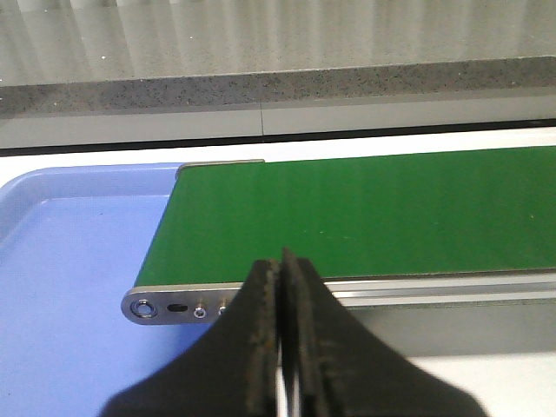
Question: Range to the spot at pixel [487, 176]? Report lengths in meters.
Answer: Approx. 0.335m.

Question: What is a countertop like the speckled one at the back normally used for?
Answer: Working on and setting things down

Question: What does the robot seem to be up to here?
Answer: The gripper seems to be held near a flat metal-edged object, but the exact task isn't clear.

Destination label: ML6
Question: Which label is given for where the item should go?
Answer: The item should go to ML6.

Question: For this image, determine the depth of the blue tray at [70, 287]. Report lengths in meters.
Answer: Approx. 0.355m.

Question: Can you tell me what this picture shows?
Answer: A flat green panel with a silver metal edge rests partly over a blue surface with a raised rim, with a speckled stone-like slab behind it and a blurry dark shape in front.

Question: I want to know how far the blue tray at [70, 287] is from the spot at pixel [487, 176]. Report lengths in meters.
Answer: Approx. 0.346m.

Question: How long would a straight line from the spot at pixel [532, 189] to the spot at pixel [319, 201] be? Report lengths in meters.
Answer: Approx. 0.156m.

